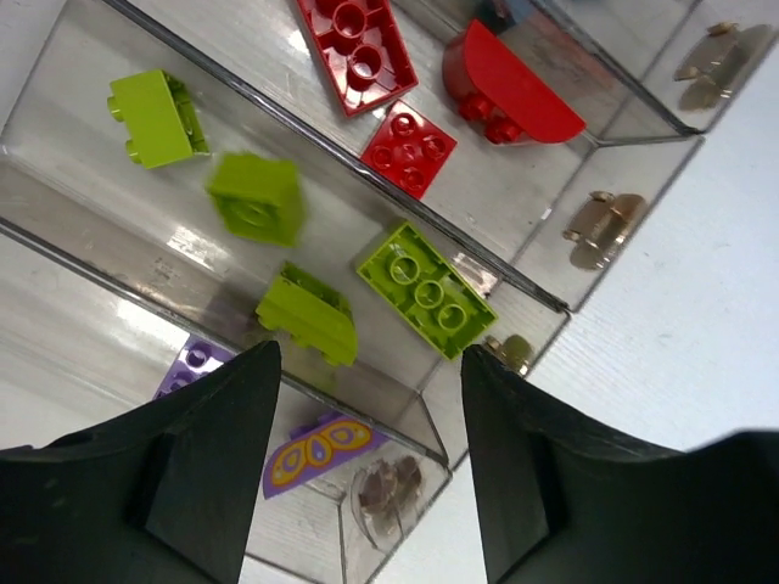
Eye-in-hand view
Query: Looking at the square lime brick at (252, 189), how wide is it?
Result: 4.2 cm
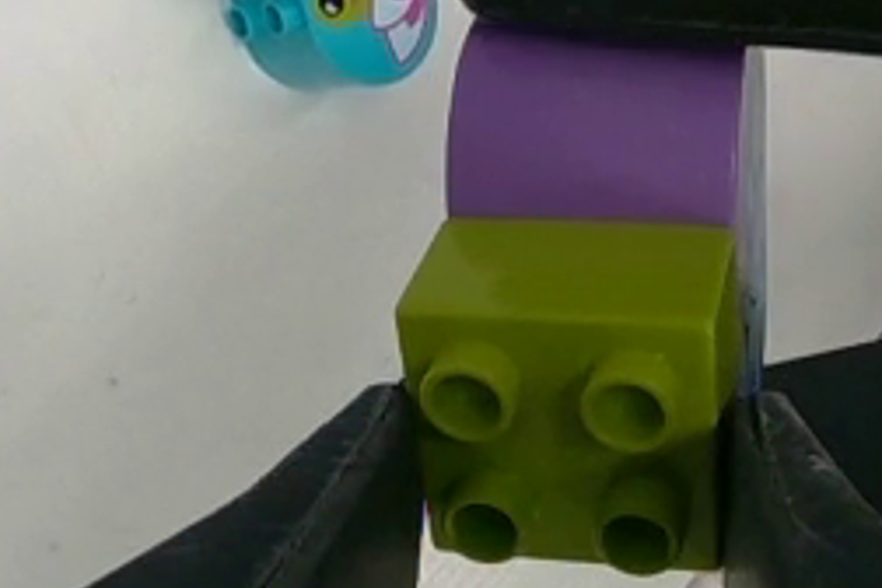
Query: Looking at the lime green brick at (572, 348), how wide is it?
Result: 3.1 cm
